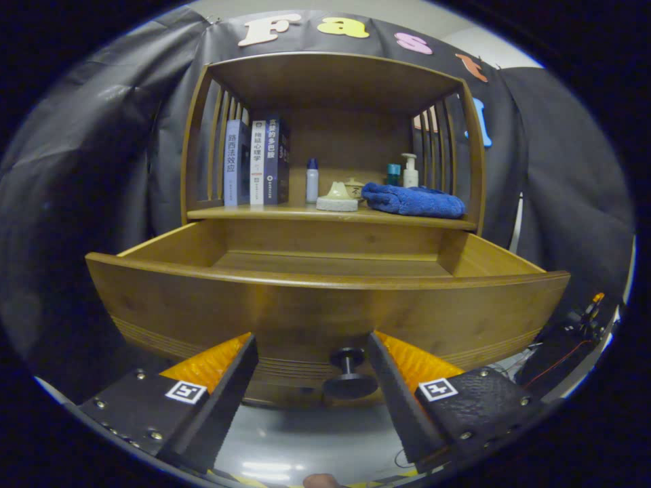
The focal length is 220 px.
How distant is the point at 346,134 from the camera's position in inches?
24.35

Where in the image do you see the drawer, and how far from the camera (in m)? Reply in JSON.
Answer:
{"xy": [324, 308], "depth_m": 0.133}

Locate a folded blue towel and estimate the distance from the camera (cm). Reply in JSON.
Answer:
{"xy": [413, 201], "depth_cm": 36.4}

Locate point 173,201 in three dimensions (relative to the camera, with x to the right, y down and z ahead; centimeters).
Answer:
(-48.3, -16.3, 58.1)

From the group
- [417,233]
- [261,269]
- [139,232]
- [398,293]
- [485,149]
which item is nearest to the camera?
[398,293]

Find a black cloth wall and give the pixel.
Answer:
[79,156]

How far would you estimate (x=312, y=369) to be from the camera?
148 millimetres

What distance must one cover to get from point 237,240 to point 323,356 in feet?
1.305

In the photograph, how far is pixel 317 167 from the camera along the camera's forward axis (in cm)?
56.3

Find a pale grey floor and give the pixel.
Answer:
(297, 440)

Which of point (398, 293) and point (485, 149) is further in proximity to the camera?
point (485, 149)

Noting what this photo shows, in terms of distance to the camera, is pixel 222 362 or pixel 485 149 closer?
pixel 222 362

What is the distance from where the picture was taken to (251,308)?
13.4cm

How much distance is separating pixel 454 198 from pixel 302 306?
15.88 inches

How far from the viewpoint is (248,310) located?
0.442 ft

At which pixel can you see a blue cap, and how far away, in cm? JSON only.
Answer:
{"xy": [312, 165], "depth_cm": 55.9}

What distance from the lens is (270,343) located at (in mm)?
142

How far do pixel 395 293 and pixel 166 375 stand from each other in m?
0.140

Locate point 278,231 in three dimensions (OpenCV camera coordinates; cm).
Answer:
(-10.0, -3.1, 46.4)

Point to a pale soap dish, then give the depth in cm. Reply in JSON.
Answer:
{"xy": [338, 198], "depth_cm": 37.6}

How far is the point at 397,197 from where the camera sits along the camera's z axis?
14.65 inches

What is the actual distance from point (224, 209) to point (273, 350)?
32.7 cm

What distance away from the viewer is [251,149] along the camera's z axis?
0.474 m
